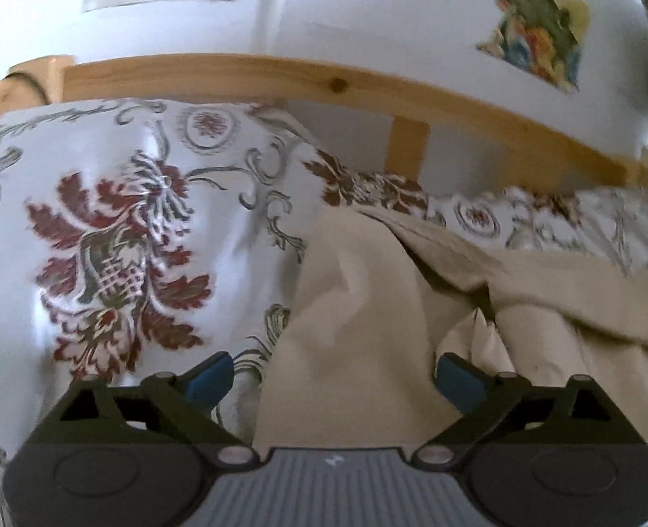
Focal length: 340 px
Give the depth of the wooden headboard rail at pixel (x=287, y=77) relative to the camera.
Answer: I'd estimate 36.4 cm.
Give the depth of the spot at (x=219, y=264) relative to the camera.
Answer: I'd estimate 24.2 cm.
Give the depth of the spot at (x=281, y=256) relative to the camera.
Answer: I'd estimate 27.5 cm.
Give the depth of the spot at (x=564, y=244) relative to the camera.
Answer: I'd estimate 34.5 cm.
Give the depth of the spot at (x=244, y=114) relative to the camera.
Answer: I'd estimate 34.2 cm.
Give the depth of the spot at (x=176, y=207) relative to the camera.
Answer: I'd estimate 23.9 cm.
